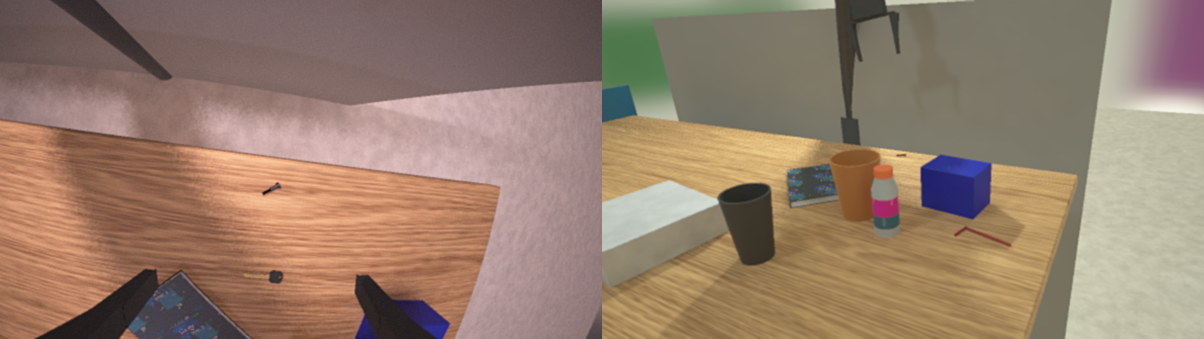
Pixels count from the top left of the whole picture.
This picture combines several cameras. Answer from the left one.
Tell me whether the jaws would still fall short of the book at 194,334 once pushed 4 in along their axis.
Yep.
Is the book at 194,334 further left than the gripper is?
Yep.
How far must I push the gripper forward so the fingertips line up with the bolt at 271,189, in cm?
23.6 cm.
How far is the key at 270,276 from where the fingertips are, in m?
0.268 m.
